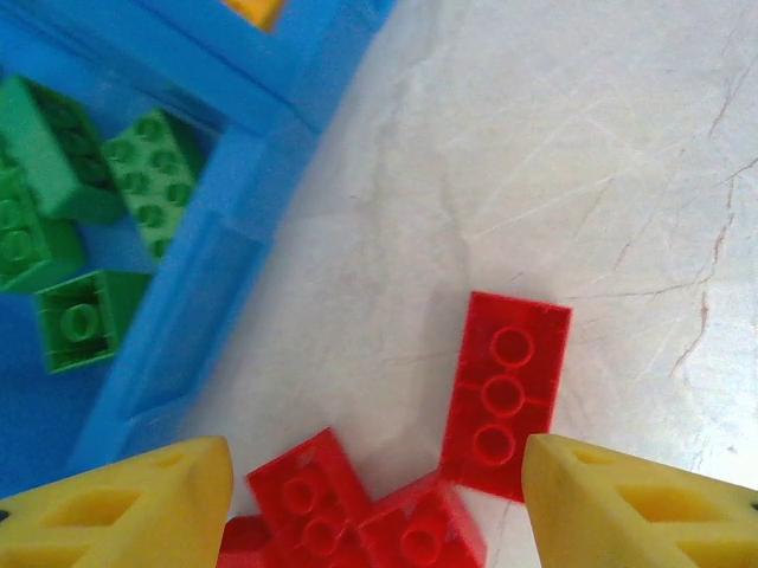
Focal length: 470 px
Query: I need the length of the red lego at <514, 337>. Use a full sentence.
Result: In the real world, the longest dimension of the red lego at <514, 337> is about 6 centimetres.
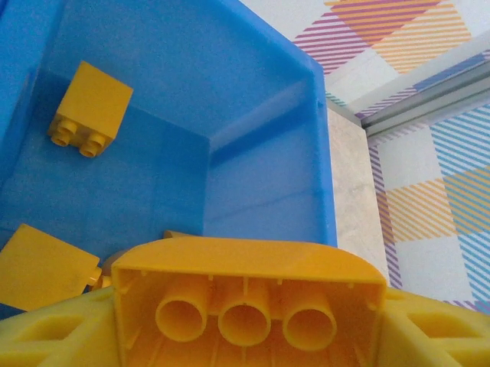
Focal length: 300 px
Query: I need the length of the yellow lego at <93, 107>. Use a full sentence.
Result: In the real world, the longest dimension of the yellow lego at <93, 107> is about 5 centimetres.
